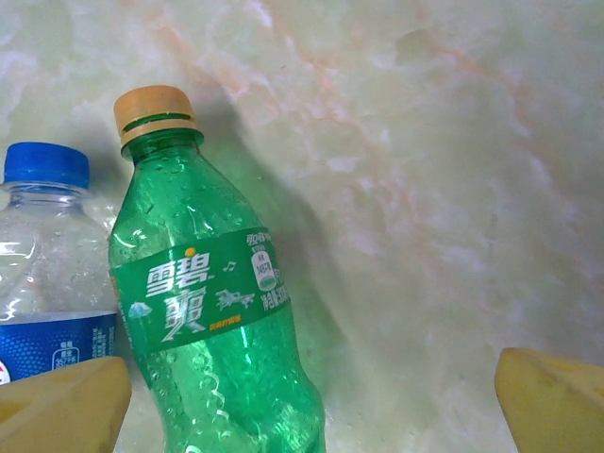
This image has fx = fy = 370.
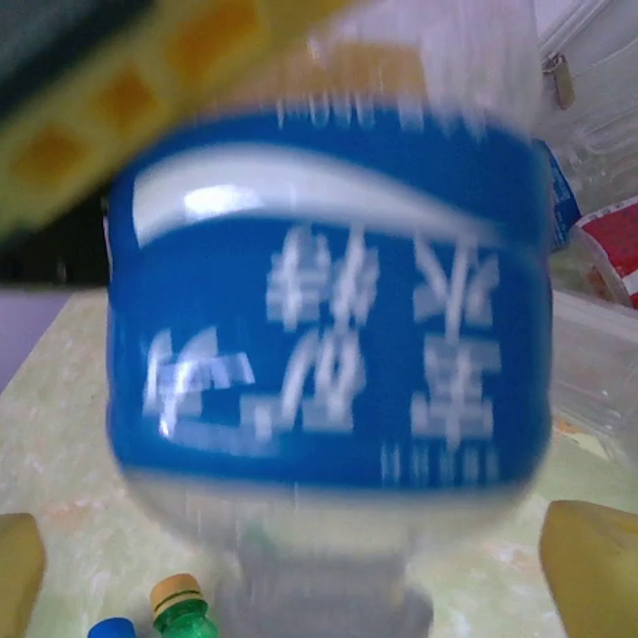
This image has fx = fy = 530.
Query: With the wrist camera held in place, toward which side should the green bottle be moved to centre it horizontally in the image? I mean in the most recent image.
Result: right
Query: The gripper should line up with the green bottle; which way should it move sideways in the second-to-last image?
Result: left
